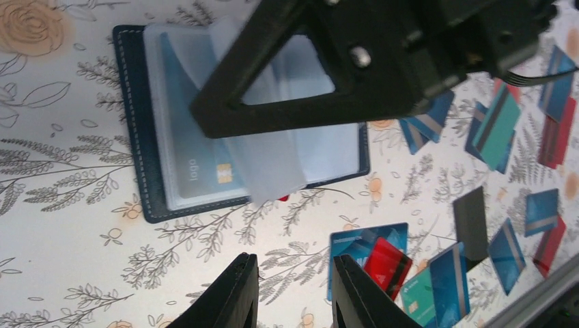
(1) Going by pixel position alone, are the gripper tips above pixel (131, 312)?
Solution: Yes.
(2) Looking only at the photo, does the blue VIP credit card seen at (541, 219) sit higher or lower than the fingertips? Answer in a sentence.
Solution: The blue VIP credit card seen at (541, 219) is higher in the photo.
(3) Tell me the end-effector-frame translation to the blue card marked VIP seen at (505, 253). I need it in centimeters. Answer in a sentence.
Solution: Using the gripper's own axes, the move from the fingertips to the blue card marked VIP seen at (505, 253) is 25.1 cm to the right, 17.2 cm down and 20.1 cm forward.
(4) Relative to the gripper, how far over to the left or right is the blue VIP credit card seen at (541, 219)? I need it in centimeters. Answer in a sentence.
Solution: The left-right offset of the blue VIP credit card seen at (541, 219) with respect to the end effector is 32.5 cm to the right.
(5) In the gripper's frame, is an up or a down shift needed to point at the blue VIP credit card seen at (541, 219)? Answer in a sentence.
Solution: For pointing at the blue VIP credit card seen at (541, 219), the required vertical shift in the gripper frame is down.
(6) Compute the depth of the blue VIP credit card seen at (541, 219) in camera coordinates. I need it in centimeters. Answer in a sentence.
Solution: From the look of it, the blue VIP credit card seen at (541, 219) is 38.4 cm from the camera.
